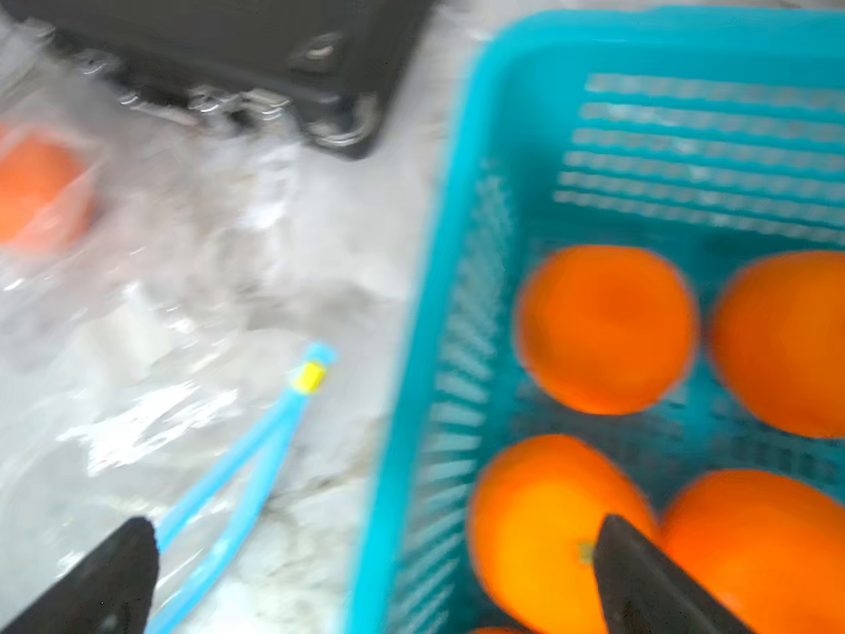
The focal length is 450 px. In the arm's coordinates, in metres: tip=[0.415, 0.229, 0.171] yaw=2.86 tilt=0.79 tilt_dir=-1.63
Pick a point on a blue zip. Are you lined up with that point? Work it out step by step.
Blue zip: pixel (292, 399)
Where the gripper would land if lowered vertically: (413, 505)
Error right in the picture ≈ -0.086 m
Error up in the picture ≈ 0.039 m
Picture right, in the arm's axes = (cos(yaw), sin(yaw)) = (cos(2.86), sin(2.86)) = (-0.961, 0.278)
Picture up, in the arm's axes = (-sin(yaw), cos(yaw)) = (-0.278, -0.961)
Move = error right × picture right + error up × picture up = -0.086 × (-0.961, 0.278) + 0.039 × (-0.278, -0.961) = (0.072, -0.061) m
Target = tip + move = (0.415, 0.229) + (0.072, -0.061) = (0.487, 0.168) m
Length of the move = √(0.072² + (-0.061)²) = 0.094 m
Lined up (within 0.02 m)? 0.094 ≥ 0.02, so no
